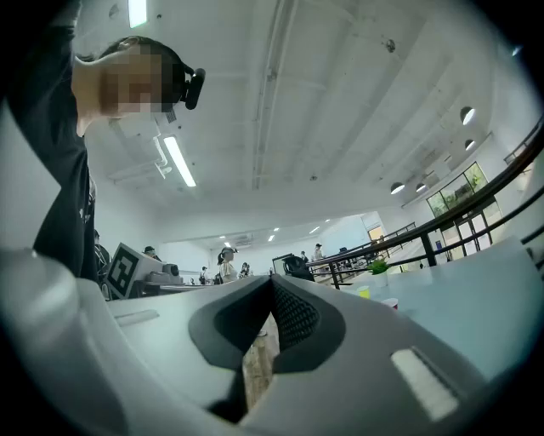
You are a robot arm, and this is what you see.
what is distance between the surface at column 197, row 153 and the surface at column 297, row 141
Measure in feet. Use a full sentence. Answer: The surface at column 197, row 153 and the surface at column 297, row 141 sit about 7.7 feet from each other.
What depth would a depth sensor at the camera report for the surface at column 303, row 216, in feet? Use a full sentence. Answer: The distance between the camera and the surface at column 303, row 216 comes out to 13.2 feet.
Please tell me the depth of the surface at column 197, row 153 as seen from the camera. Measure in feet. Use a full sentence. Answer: The distance between the camera and the surface at column 197, row 153 comes out to 7.9 feet.
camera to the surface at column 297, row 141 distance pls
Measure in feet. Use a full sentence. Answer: The surface at column 297, row 141 sits 9.6 feet from the camera.
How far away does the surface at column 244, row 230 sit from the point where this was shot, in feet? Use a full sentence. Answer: The camera sees the surface at column 244, row 230 at a depth of 11.6 feet.
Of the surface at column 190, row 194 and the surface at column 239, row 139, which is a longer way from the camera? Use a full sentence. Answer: Comparing how far the surface at column 190, row 194 and the surface at column 239, row 139 are from the camera, the farther is the surface at column 190, row 194.
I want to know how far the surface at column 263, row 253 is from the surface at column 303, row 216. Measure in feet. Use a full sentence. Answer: Taking depth into account, the surface at column 263, row 253 and the surface at column 303, row 216 are 9.0 feet apart.
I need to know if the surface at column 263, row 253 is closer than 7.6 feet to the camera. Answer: no
